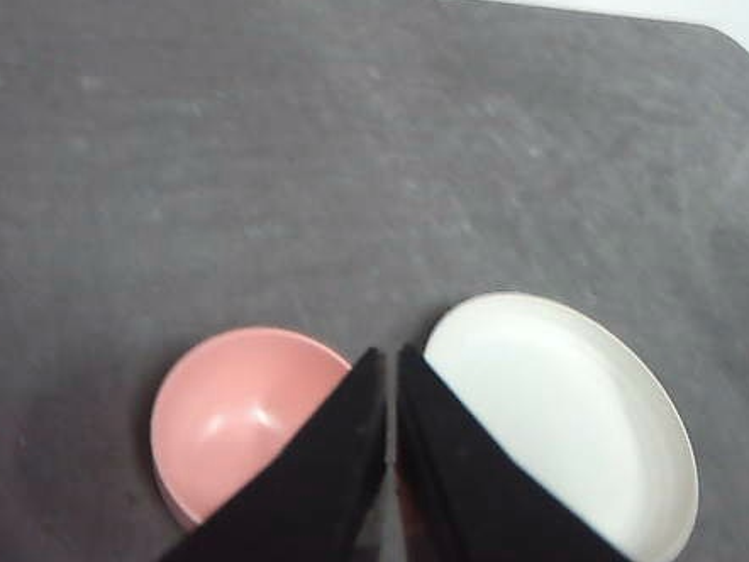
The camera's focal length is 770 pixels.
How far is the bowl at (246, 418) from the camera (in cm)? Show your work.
Physical size ≈ 11.1 cm
Edges: (156, 478), (301, 333)
Size in the image = √((301 − 156)² + (478 − 333)²) = 205 px
Distance = focal length × physical size / size in the image = 770 × 11.1 / 205 = 41.7 cm
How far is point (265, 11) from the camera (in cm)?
76.9
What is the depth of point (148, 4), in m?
0.704
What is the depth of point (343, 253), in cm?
57.5
